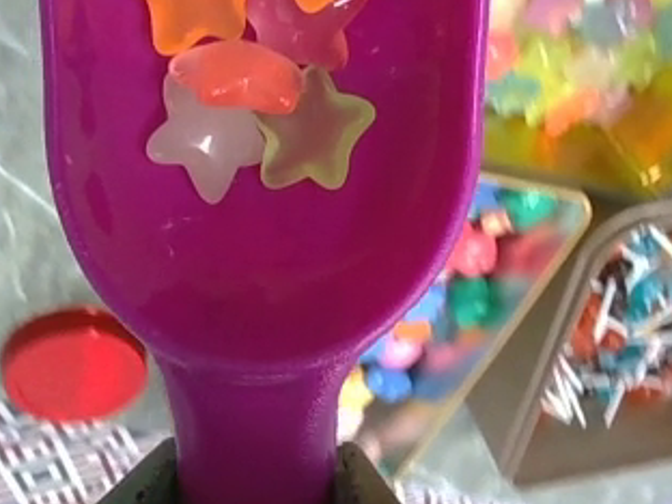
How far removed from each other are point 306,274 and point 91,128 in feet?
0.107

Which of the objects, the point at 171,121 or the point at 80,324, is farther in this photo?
the point at 80,324

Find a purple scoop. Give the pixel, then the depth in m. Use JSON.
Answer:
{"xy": [253, 205], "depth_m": 0.108}

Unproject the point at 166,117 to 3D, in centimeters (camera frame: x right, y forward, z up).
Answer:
(-2.1, 10.7, 1.7)

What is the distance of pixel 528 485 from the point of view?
17.36 inches

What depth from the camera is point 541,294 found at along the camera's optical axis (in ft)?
1.221

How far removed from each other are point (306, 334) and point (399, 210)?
2.0cm

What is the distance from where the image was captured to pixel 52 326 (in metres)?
0.347

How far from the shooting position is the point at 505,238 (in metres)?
0.365

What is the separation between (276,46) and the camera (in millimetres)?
108

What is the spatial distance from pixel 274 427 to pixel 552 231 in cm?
24.9

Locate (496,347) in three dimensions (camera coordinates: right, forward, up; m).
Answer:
(0.069, 0.370, -0.042)

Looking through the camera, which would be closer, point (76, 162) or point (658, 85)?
point (76, 162)

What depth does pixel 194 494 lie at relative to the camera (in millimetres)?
113

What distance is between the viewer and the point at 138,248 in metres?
0.107

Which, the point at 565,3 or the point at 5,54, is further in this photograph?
the point at 565,3

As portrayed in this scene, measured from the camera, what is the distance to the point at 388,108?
11.0cm

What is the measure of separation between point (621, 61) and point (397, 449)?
20.6cm
